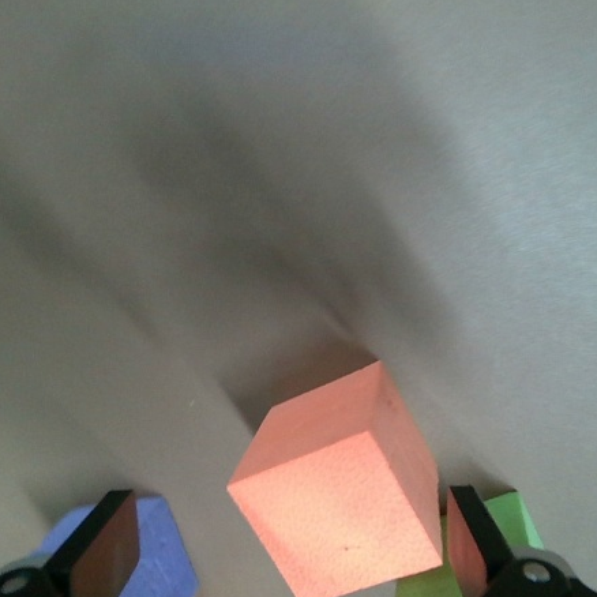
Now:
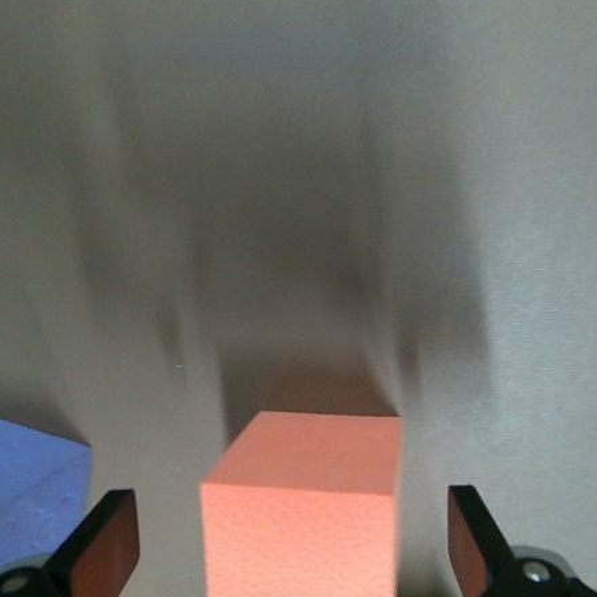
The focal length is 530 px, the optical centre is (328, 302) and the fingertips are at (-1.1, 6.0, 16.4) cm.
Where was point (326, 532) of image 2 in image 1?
[335, 480]
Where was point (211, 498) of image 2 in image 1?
[240, 494]
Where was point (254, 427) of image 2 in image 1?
[266, 422]
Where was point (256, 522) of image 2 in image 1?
[282, 497]
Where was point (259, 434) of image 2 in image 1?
[270, 426]
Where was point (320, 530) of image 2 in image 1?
[330, 481]
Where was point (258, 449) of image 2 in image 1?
[269, 438]
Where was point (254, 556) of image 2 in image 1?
[294, 523]
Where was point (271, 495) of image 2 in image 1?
[282, 471]
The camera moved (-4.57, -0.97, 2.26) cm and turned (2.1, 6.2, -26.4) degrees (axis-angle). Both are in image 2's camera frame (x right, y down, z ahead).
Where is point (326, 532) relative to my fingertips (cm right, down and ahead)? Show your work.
In image 1: (335, 480)
Lens distortion: small
With the camera's turn undone = (335, 480) rotated by (-2.1, -6.2, 26.4) degrees = (193, 475)
Shift in x = 193 - 326 = -133 px
Pixels from centre = 193 - 328 = -135 px
Depth = (focal length * move right - pixels from centre * move ahead) / shift = (530 * (-4.57) - (-135) * 2.26) / (-133) = (-2422.1 - (-305.1)) / (-133) = -2117 / (-133) = 15.9 cm
Right of the camera = (x - centre x) * depth / focal length = (326 - 328) * 15.9 / 530 = -0.1 cm
Down from the camera = (y - centre y) * depth / focal length = (532 - 302) * 15.9 / 530 = 6.9 cm
Offset = (right, down, depth) - fingertips = (-0.1, 6.9, 15.9) - (-1.1, 6.0, 16.4) = (1.0, 0.9, -0.5) cm
Is that point where the fingertips would close? yes
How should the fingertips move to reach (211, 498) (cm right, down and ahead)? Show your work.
In image 1: (240, 494)
Lens distortion: small
With the camera's turn undone = (240, 494) rotated by (-2.1, -6.2, 26.4) degrees = (95, 447)
Shift in x = 95 - 211 = -116 px
Pixels from centre = 95 - 328 = -233 px
Depth = (focal length * move right - pixels from centre * move ahead) / shift = (530 * (-4.57) - (-233) * 2.26) / (-116) = (-2422.1 - (-526.58)) / (-116) = -1895.52 / (-116) = 16.3 cm
Right of the camera = (x - centre x) * depth / focal length = (211 - 328) * 16.3 / 530 = -3.6 cm
Down from the camera = (y - centre y) * depth / focal length = (498 - 302) * 16.3 / 530 = 6.0 cm
Offset = (right, down, depth) - fingertips = (-3.6, 6.0, 16.3) - (-1.1, 6.0, 16.4) = (-2.5, 0.0, -0.1) cm
Is that point where the fingertips would close? maybe
